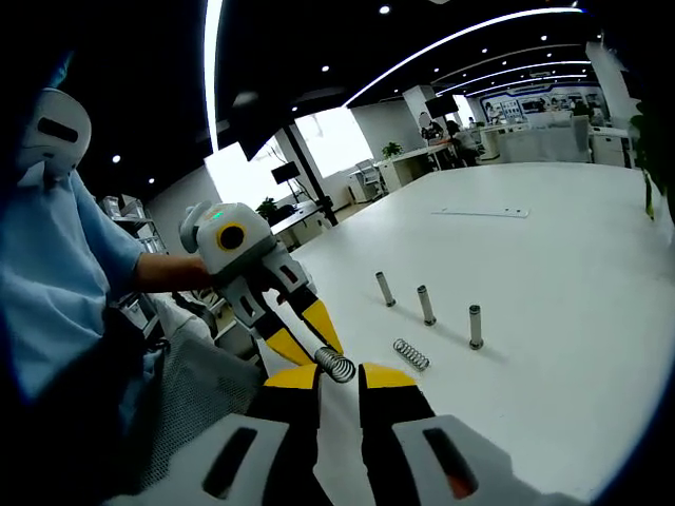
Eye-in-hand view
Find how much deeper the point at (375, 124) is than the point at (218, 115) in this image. The point at (375, 124) sits 234.9 cm further back.
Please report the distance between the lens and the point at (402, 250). The point at (402, 250) sits about 48.9 cm away.
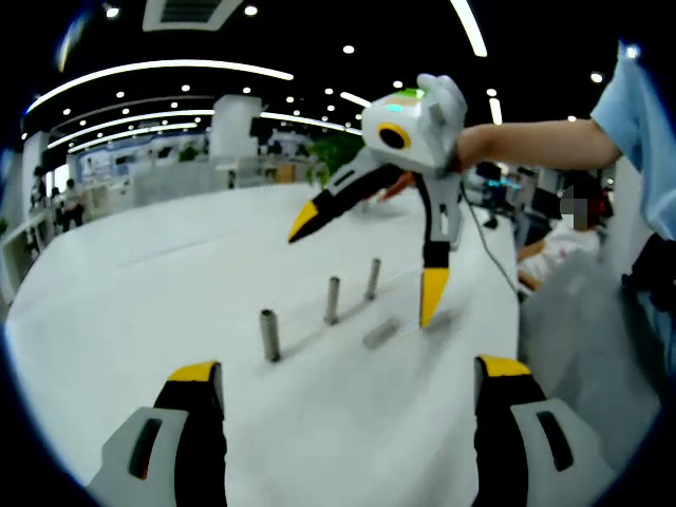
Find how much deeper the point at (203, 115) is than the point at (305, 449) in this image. The point at (203, 115) sits 362.8 cm further back.
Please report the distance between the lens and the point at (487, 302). The point at (487, 302) sits about 32.0 cm away.
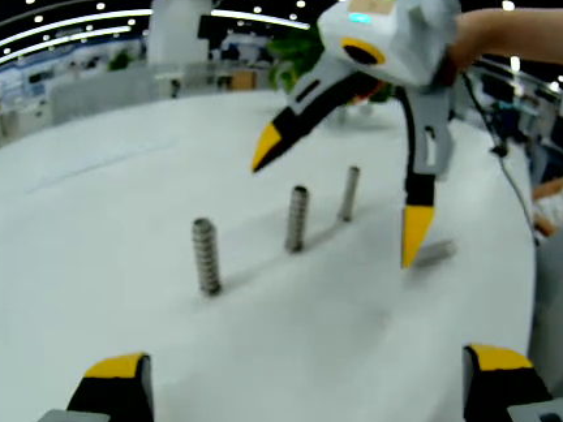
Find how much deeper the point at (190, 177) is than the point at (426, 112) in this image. The point at (190, 177) sits 19.2 cm further back.
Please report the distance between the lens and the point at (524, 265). The point at (524, 265) sits about 23.0 cm away.
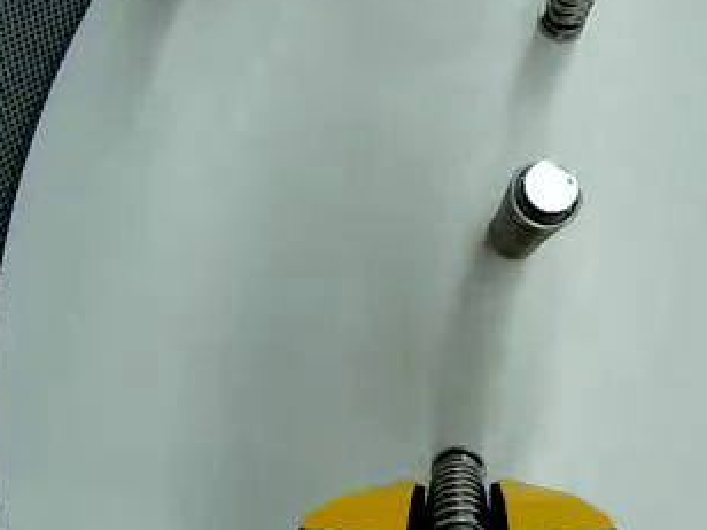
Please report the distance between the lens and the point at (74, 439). The point at (74, 439) sits about 17.2 cm away.
